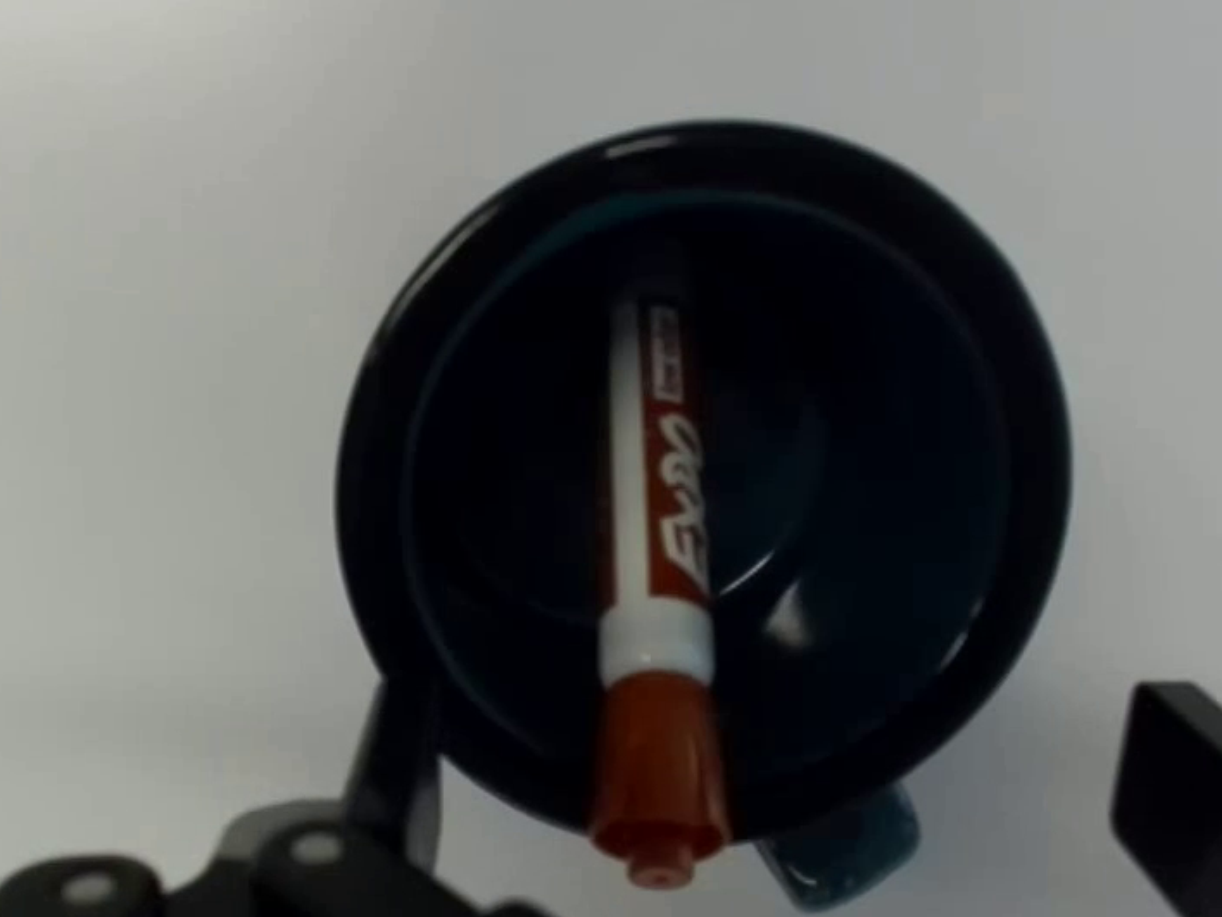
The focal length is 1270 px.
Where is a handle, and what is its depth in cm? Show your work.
Pixel: (846, 855)
Edges: (779, 883), (918, 822)
Size in the image = √((918 − 779)² + (883 − 822)²) = 152 px
Real size ≈ 2.5 cm
Distance = focal length × real size / size in the image = 1270 × 2.5 / 152 = 20.9 cm
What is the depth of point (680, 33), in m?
0.245
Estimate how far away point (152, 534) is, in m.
0.258
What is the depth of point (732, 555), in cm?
25.8
